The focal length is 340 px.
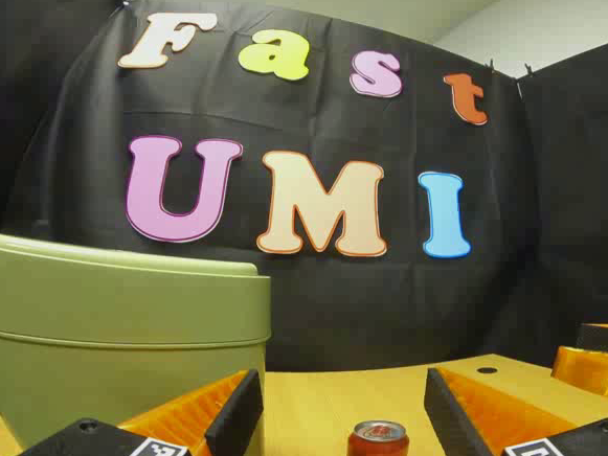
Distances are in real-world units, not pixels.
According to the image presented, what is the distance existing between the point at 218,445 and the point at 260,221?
0.70m

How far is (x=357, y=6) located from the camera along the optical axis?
177.2 cm

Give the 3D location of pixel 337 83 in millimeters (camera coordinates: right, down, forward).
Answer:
(89, -494, 905)

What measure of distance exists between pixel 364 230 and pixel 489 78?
886mm

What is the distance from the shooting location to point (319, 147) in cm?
84.7

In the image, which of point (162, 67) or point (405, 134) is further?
point (405, 134)

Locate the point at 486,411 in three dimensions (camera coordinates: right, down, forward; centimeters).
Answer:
(6.3, 7.7, 9.0)

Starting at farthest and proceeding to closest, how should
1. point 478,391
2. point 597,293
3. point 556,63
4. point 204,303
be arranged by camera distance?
1. point 556,63
2. point 597,293
3. point 204,303
4. point 478,391

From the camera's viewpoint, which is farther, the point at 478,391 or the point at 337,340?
the point at 337,340

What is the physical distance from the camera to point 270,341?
73.7 cm

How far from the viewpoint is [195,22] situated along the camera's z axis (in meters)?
0.83

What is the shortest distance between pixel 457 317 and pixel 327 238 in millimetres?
459

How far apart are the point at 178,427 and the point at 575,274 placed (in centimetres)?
105.1

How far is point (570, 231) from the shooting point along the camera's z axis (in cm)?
75.4

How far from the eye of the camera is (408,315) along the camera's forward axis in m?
0.81

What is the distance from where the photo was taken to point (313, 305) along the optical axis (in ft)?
2.53

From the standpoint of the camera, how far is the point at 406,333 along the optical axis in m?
0.81

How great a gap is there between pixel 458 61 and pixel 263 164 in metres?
0.89

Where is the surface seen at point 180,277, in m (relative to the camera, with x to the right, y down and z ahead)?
(-0.065, 0.029, 0.163)

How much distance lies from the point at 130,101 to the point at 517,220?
1225 millimetres

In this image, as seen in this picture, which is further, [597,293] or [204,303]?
[597,293]

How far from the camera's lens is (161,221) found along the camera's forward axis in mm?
715

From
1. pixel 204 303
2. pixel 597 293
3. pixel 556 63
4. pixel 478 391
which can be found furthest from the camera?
pixel 556 63
